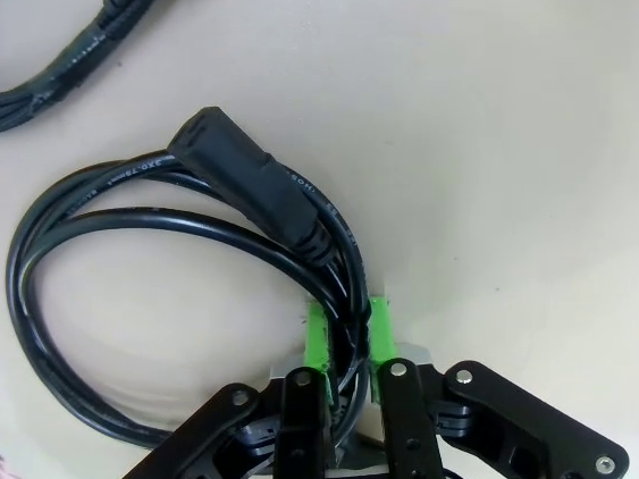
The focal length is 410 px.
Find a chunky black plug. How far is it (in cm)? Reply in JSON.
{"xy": [212, 146], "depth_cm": 9.7}
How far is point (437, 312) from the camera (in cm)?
16.3
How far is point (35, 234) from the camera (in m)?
0.124
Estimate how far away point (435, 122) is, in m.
0.133
